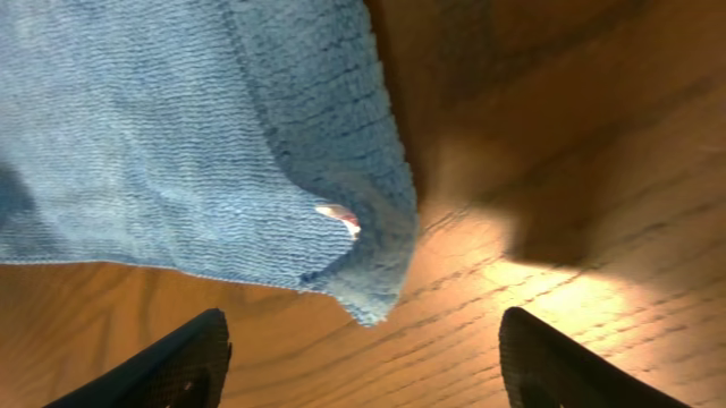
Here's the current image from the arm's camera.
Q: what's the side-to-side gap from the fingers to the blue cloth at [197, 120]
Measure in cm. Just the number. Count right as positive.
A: -6.0
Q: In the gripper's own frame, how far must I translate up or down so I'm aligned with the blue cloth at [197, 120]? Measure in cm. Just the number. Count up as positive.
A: 4.2
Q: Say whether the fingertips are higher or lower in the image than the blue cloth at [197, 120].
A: lower
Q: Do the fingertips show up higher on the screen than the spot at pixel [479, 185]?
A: no
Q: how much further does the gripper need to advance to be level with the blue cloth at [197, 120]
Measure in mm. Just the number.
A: 64
